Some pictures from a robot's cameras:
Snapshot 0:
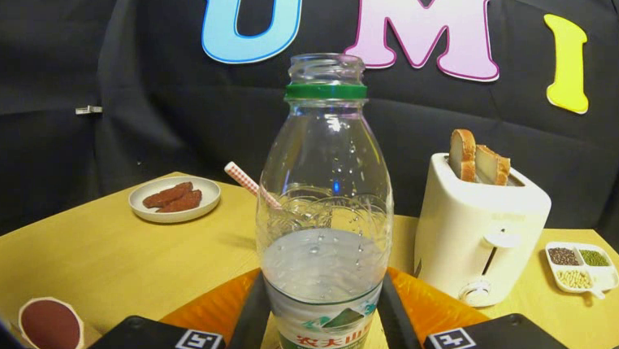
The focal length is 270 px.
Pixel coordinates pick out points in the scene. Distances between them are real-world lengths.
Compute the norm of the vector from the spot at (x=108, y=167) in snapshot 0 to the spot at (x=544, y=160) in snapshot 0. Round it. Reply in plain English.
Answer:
distance from the spot at (x=108, y=167) in snapshot 0 to the spot at (x=544, y=160) in snapshot 0 is roughly 138 centimeters
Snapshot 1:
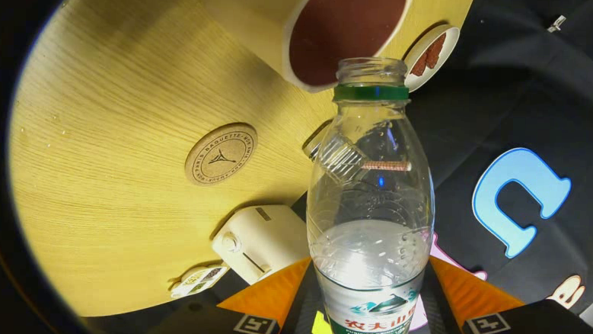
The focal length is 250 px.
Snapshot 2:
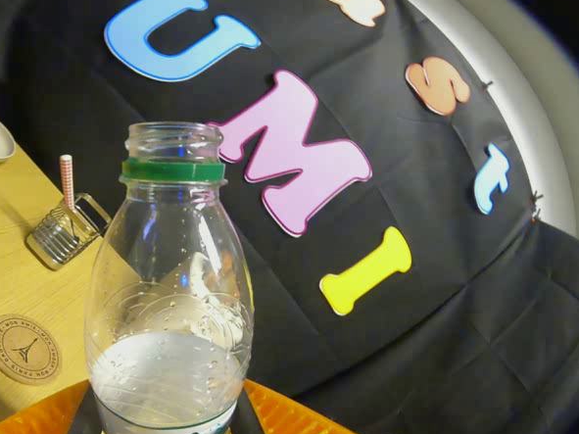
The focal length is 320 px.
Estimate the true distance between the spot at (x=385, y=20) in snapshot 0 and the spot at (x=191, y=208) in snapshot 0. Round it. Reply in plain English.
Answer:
As the crow flies, the spot at (x=385, y=20) in snapshot 0 to the spot at (x=191, y=208) in snapshot 0 is 60 centimeters.
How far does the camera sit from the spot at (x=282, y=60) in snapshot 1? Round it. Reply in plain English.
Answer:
The camera sees the spot at (x=282, y=60) in snapshot 1 at a depth of 10 centimeters.
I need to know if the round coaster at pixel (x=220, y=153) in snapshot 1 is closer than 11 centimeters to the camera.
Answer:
nope
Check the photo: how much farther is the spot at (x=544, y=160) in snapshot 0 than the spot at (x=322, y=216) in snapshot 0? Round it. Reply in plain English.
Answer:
Seen from the camera, the spot at (x=544, y=160) in snapshot 0 lies further off than the spot at (x=322, y=216) in snapshot 0 by about 34 centimeters.
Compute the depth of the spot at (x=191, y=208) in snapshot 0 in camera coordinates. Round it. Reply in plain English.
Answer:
The camera depth at the spot at (x=191, y=208) in snapshot 0 is 48 centimeters.
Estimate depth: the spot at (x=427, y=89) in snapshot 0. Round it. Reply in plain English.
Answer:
The spot at (x=427, y=89) in snapshot 0 appears at a camera distance of 48 centimeters.
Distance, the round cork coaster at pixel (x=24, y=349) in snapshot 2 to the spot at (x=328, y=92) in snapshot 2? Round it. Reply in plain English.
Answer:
A string stretched from the round cork coaster at pixel (x=24, y=349) in snapshot 2 to the spot at (x=328, y=92) in snapshot 2 would measure 81 centimeters.
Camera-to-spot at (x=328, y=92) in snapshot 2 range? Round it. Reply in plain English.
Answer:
The spot at (x=328, y=92) in snapshot 2 appears at a camera distance of 74 centimeters.
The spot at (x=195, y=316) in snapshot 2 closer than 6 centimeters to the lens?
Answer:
nope
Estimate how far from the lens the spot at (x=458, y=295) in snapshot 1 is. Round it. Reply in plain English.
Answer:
The estimated depth of the spot at (x=458, y=295) in snapshot 1 from the camera is 8 centimeters.
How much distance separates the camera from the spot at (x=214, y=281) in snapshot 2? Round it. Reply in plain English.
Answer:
In camera coordinates, the spot at (x=214, y=281) in snapshot 2 has a depth of 9 centimeters.
